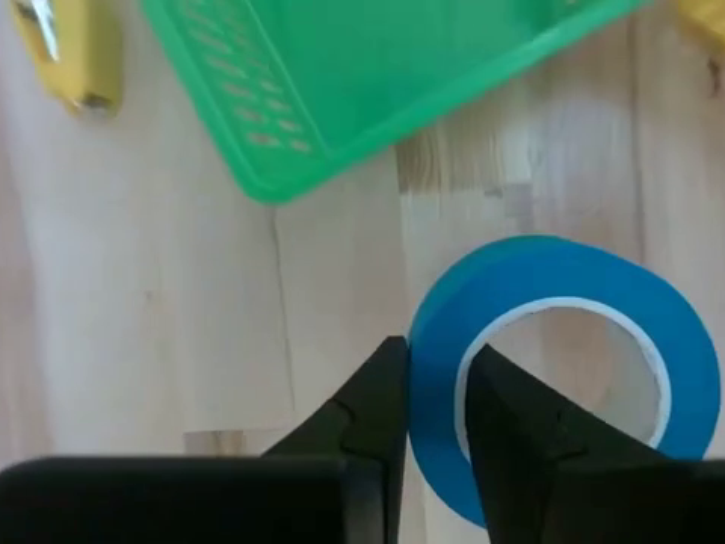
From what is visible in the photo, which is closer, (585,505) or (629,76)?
(585,505)

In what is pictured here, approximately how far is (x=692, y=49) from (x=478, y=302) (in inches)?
4.83

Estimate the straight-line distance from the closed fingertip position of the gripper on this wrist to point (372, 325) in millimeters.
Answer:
63

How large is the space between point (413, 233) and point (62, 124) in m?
0.13

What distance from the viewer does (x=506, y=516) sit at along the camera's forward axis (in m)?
0.07

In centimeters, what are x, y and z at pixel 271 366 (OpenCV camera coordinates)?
(-3.2, 3.3, 17.6)

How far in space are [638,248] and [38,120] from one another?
21.1cm

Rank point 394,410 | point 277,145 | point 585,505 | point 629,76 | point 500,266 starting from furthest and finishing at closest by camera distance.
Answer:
point 629,76 → point 277,145 → point 500,266 → point 394,410 → point 585,505

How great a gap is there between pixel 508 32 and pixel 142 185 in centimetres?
13.4

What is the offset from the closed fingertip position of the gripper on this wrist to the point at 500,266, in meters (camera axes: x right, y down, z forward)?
(0.010, -0.020, -0.015)

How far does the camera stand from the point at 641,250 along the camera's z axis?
15.5cm

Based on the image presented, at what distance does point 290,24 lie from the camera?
16.5 centimetres

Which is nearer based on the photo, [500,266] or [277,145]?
[500,266]

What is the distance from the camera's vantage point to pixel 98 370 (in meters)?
0.18

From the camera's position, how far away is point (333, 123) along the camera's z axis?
0.17 metres

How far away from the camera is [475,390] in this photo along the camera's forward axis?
3.42 inches

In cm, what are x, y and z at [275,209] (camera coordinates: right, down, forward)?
(-3.0, -2.2, 17.1)

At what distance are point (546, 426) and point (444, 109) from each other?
7.0 centimetres

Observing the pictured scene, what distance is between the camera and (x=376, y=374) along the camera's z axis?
0.277 feet

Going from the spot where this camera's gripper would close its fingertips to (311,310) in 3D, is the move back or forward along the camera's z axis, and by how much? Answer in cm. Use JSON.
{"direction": "forward", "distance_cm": 6.4}

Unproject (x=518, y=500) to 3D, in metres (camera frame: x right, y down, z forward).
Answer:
(0.022, 0.032, 0.068)

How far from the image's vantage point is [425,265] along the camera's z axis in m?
0.17

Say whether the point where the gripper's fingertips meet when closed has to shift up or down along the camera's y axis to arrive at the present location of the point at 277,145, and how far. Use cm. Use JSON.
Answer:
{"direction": "up", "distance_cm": 5.2}

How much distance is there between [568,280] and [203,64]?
0.311ft

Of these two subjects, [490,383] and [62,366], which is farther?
[62,366]

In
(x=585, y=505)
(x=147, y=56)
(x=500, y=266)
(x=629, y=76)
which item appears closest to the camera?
(x=585, y=505)

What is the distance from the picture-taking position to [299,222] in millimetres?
170
